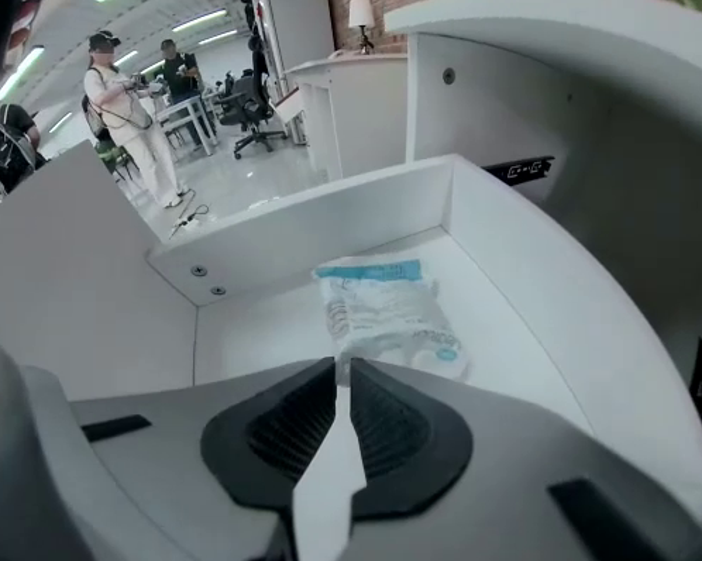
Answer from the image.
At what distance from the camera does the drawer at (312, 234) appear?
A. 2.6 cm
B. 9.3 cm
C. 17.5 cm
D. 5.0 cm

C.

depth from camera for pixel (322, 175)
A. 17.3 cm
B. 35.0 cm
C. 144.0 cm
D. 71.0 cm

C.

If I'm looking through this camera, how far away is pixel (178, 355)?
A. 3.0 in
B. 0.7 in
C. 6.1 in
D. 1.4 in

C.

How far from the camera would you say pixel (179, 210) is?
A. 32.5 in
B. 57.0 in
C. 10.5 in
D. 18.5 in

B.

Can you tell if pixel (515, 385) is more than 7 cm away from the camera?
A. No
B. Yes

B.

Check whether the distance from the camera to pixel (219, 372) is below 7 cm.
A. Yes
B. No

B.

